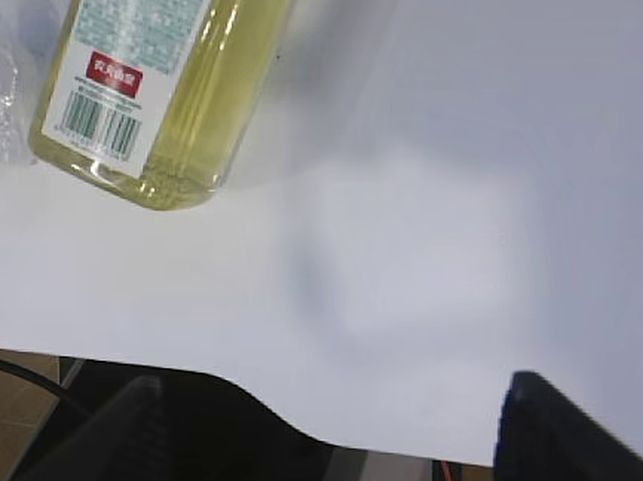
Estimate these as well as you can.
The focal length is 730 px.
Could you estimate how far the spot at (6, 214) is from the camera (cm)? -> 32.2 cm
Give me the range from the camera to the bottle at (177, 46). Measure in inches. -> 9.0 in
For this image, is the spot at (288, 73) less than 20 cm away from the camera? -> no
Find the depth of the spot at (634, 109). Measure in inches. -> 10.4 in
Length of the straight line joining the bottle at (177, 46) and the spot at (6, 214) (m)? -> 0.139 m
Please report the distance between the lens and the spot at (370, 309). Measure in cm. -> 29.5 cm
